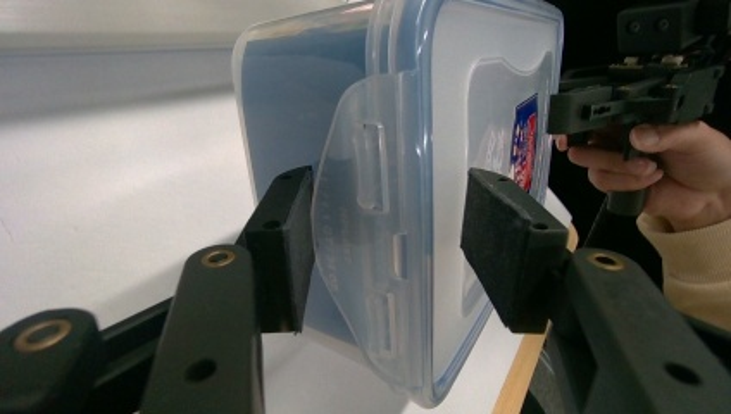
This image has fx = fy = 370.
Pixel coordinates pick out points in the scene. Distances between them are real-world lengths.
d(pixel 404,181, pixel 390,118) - 17 mm
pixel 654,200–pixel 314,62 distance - 295 mm
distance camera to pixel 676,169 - 256 mm
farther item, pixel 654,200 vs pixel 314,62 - Pixel 654,200
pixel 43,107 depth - 175 mm
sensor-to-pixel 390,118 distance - 93 mm
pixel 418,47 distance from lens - 90 mm
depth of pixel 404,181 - 97 mm
